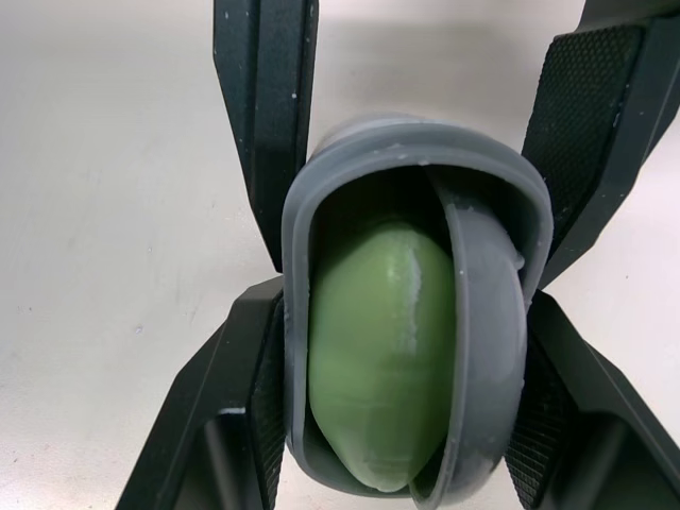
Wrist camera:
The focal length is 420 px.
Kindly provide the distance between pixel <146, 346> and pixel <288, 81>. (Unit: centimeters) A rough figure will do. That's roughly 10 centimeters.
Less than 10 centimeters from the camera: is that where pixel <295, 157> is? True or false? True
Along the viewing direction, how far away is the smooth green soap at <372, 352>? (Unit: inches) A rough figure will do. About 2 inches from the camera.
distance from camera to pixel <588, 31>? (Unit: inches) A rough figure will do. About 3 inches from the camera.
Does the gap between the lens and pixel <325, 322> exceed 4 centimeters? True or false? True
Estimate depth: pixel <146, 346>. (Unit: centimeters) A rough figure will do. It's 13 centimeters away.
